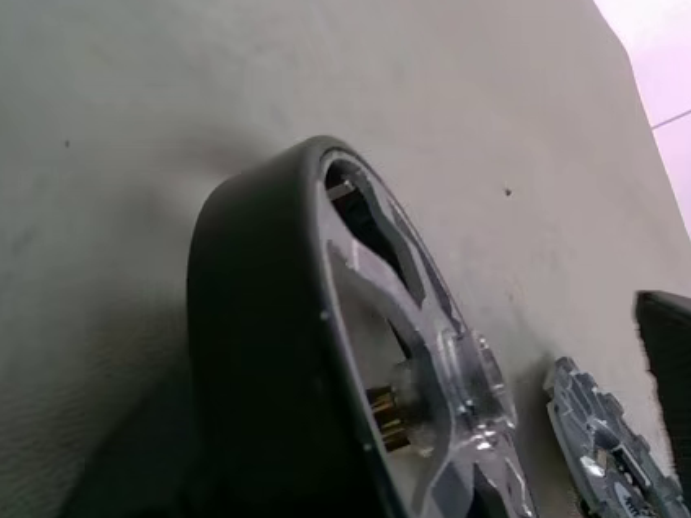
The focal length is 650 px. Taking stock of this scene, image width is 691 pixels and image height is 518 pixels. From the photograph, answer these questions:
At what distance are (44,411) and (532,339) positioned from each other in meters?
0.171

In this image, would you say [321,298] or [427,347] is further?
[427,347]

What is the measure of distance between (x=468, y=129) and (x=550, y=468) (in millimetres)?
125

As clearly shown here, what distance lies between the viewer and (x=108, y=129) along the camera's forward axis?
0.341 ft

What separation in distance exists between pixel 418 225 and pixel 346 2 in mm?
74

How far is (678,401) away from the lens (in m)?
0.085

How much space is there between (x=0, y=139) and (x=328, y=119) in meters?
0.083

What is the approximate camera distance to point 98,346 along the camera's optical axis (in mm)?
88

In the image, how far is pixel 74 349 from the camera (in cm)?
8.5

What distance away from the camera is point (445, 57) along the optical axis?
24.9 cm

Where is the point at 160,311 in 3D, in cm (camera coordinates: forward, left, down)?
(9.7, 2.7, 0.8)

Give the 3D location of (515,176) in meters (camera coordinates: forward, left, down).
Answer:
(0.266, -0.073, -0.035)

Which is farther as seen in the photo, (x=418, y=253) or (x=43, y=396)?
(x=418, y=253)

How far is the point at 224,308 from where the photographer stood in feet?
0.218

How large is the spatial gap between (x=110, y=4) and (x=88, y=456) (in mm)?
78

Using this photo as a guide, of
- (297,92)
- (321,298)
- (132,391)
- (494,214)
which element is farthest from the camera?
(494,214)

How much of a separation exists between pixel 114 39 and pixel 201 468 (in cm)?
7.9

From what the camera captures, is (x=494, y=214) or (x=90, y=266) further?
(x=494, y=214)

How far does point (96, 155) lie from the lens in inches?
3.95

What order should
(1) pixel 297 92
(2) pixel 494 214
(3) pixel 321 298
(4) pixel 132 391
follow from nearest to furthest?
(3) pixel 321 298 → (4) pixel 132 391 → (1) pixel 297 92 → (2) pixel 494 214

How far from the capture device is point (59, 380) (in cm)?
8.2

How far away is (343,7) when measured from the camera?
190 mm

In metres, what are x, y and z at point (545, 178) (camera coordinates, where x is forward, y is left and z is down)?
(0.304, -0.098, -0.039)
